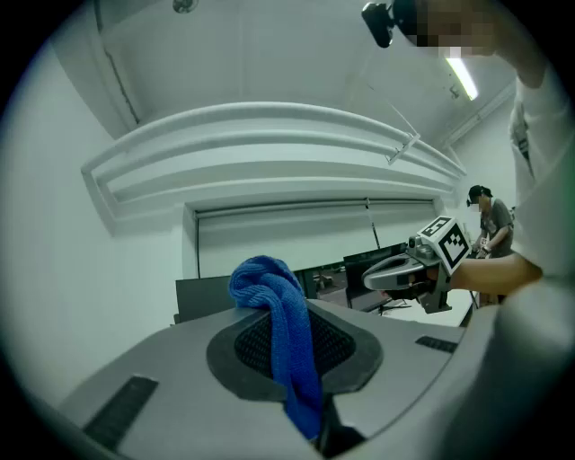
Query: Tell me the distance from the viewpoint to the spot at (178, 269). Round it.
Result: 78 cm
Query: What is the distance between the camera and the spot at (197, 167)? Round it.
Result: 88 cm
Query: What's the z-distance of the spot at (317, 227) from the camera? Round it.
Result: 126 cm
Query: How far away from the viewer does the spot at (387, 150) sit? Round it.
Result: 97 cm
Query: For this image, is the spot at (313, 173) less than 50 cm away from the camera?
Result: no
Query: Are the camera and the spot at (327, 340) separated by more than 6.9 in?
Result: no
